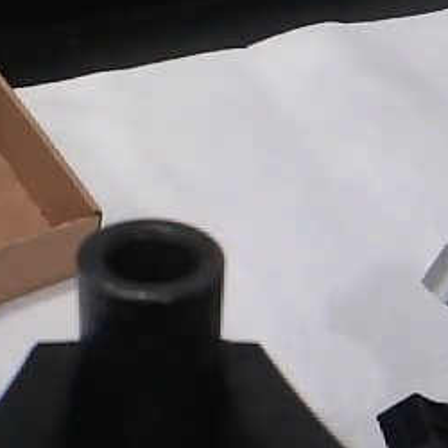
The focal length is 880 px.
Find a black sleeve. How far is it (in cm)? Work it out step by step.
Pixel: (151, 316)
Edge pixels: (77, 365), (221, 365)
Apparent span = 221 - 77 = 144 px
Real span ≈ 1.7 cm
Depth = focal length * real span / apparent span = 880 * 1.7 / 144 = 10.4 cm
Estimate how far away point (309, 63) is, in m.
0.689
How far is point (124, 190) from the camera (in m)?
0.558
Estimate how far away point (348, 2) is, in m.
0.788
